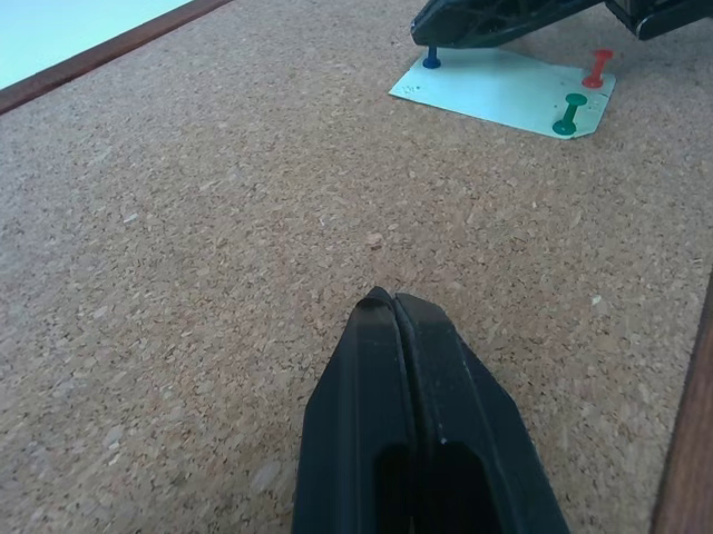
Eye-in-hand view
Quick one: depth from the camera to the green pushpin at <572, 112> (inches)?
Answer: Close to 6.0 in.
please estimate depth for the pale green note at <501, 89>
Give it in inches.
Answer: 6.9 in from the camera.
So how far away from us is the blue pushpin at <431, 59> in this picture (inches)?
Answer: About 7.4 in.
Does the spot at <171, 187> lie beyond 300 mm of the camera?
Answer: no
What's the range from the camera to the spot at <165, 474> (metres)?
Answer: Depth: 0.090 m.
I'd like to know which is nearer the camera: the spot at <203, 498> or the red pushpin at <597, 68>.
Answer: The nearer one is the spot at <203, 498>.
